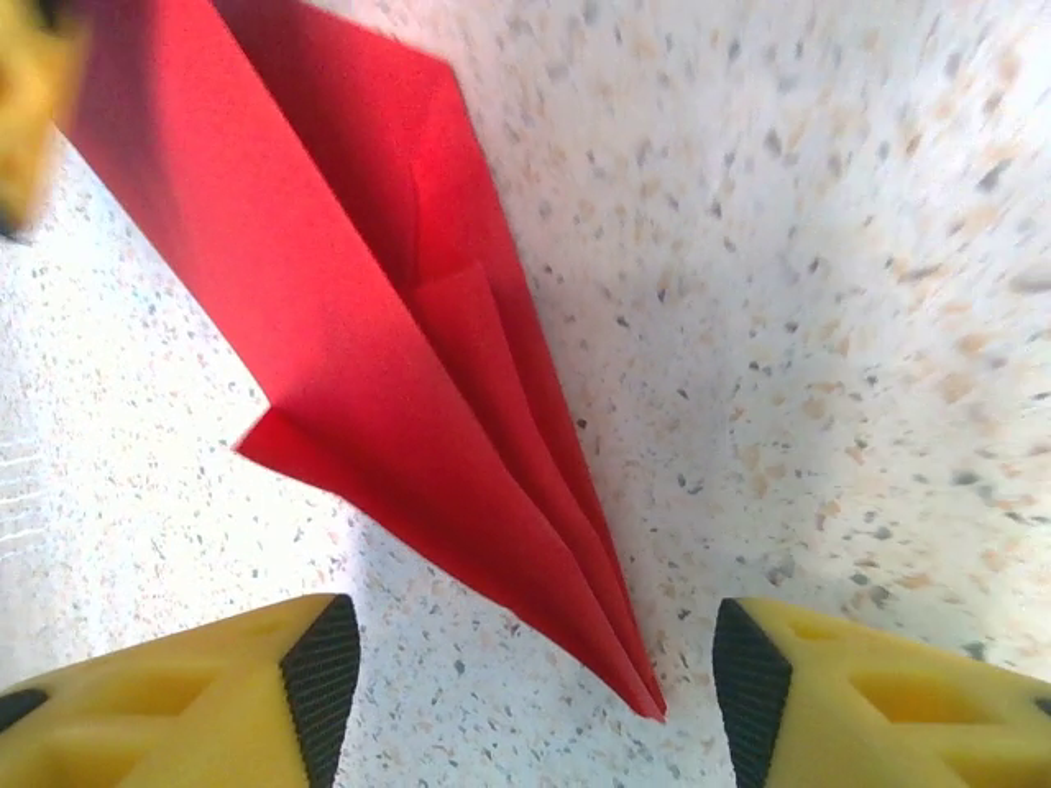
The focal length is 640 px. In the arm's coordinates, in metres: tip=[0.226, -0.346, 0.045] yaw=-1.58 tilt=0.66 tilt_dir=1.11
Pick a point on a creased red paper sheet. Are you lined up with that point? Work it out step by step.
Creased red paper sheet: pixel (358, 337)
Where the gripper would land, going straight down: (646, 541)
Gap right in the image ≈ -0.064 m
Gap up in the image ≈ 0.036 m
Image right, in the arm's axes = (cos(yaw), sin(yaw)) = (cos(-1.58), sin(-1.58)) = (-0.009, -1.000)
Image up, in the arm's axes = (-sin(yaw), cos(yaw)) = (1.000, -0.009)
Move = gap right · image right + gap up · image up = -0.064 · (-0.009, -1.000) + 0.036 · (1.000, -0.009) = (0.037, 0.064) m
Target = tip + move = (0.226, -0.346) + (0.037, 0.064) = (0.263, -0.282) m
Length of the move = √(0.037² + 0.064²) = 0.074 m
Lined up (within 0.02 m)? 0.074 ≥ 0.02, so no
